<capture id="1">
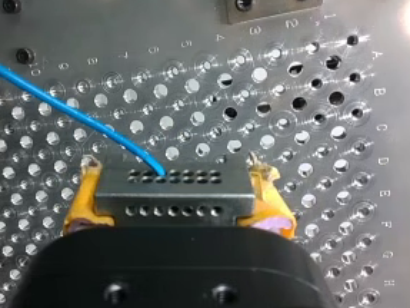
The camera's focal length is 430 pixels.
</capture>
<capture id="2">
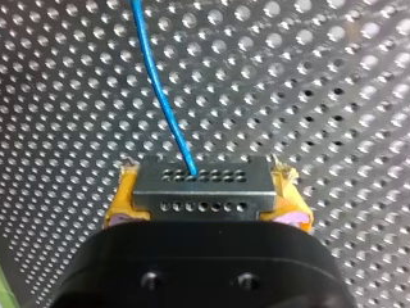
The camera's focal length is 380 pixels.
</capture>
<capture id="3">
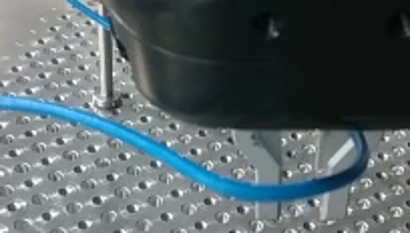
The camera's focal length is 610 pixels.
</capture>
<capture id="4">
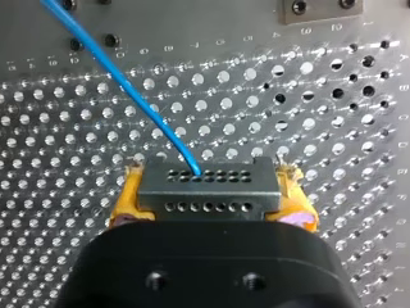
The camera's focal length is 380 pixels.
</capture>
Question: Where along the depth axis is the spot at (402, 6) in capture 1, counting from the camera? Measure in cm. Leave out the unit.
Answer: 25.2

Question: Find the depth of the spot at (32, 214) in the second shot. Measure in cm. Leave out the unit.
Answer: 45.7

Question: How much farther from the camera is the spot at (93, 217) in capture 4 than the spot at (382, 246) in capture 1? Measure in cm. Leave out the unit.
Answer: 6.0

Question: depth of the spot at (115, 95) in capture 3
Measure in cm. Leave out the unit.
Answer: 43.1

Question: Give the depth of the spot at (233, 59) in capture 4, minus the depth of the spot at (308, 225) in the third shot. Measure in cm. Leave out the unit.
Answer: -5.9

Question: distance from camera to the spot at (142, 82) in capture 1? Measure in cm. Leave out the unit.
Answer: 26.8

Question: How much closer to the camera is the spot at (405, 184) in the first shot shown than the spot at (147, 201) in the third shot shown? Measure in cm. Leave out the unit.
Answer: 7.2

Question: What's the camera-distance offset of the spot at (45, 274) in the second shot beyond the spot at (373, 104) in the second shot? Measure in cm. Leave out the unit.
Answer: 24.6

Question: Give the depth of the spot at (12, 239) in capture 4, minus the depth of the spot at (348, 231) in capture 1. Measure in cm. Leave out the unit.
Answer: 9.1

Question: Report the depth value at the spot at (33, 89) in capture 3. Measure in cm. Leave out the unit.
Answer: 42.8

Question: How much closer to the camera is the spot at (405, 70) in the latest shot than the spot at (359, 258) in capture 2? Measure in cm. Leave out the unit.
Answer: 4.2

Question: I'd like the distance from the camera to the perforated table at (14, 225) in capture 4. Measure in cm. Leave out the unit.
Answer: 38.3

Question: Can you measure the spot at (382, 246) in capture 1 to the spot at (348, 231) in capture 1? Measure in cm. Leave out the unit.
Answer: 2.4

